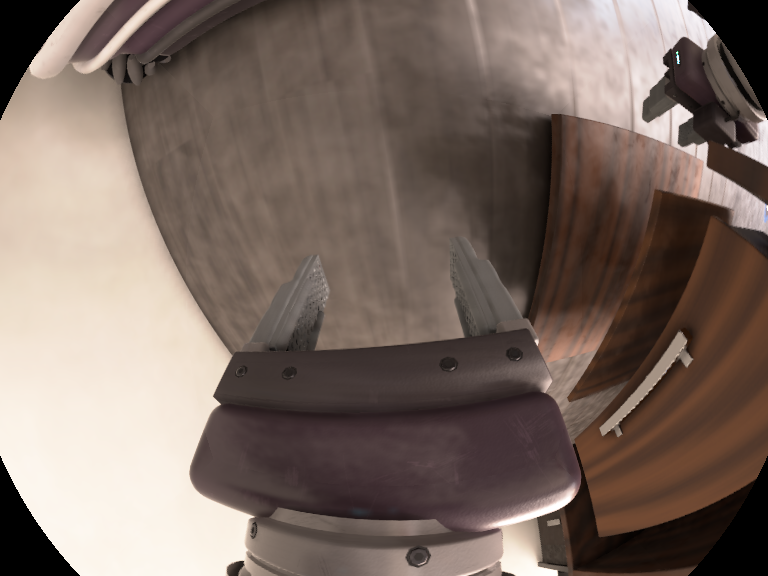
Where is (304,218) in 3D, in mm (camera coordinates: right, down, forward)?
(-115, -100, 343)

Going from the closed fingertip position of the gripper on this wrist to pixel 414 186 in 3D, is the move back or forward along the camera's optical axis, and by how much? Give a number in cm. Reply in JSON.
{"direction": "forward", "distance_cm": 16.0}

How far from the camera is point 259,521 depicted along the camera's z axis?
1.21 inches

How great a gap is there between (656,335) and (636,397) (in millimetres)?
203

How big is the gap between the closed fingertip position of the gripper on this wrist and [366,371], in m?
0.098

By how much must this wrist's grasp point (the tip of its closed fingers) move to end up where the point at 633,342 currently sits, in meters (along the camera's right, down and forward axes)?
(0.371, 0.095, 0.085)

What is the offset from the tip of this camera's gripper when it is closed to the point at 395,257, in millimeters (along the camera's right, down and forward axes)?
(16, -32, 223)

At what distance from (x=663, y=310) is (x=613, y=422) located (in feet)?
0.613

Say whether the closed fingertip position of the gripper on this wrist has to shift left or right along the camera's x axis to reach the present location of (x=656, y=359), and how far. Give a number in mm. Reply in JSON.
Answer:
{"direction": "right", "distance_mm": 271}

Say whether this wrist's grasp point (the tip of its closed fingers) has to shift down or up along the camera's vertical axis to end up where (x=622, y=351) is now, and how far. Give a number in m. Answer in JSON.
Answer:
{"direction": "down", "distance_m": 0.109}

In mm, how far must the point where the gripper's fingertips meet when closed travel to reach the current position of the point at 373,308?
287

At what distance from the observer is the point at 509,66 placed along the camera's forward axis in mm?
203

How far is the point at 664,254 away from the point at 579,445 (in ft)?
0.986

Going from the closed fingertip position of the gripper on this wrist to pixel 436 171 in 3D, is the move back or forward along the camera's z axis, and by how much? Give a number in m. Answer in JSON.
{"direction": "forward", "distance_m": 0.146}

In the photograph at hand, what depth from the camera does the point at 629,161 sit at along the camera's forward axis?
0.213 meters

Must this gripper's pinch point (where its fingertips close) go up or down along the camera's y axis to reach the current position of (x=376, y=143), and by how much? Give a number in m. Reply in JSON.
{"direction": "up", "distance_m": 0.167}

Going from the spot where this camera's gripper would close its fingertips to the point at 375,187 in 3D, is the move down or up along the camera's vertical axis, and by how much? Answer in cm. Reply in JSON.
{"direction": "up", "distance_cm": 11.9}

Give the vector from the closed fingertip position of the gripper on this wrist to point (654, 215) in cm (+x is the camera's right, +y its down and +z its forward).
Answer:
(26.9, -5.9, -1.4)

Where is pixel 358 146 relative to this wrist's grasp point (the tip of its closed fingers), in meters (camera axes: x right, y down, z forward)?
(-0.033, -0.165, 0.131)

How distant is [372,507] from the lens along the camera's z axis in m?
0.034
